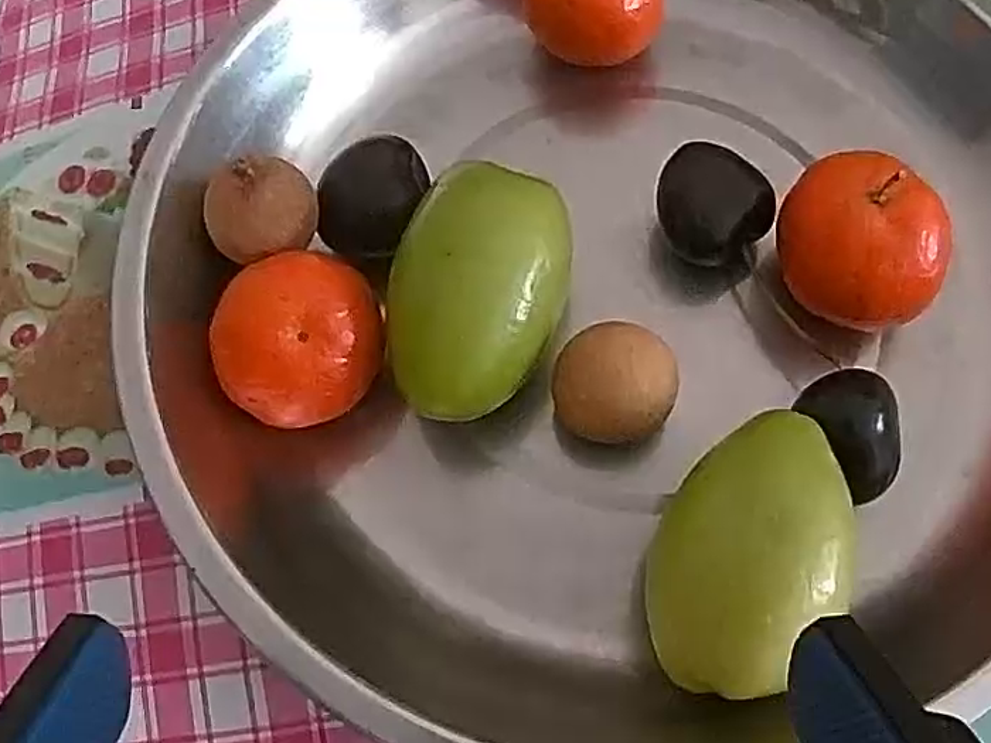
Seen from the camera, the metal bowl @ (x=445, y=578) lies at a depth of 17.6 centimeters.
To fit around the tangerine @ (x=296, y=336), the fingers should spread 3.6 centimeters.
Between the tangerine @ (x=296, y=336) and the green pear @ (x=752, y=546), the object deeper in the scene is the tangerine.
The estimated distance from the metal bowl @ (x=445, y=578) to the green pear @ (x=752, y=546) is 6.5 centimeters.
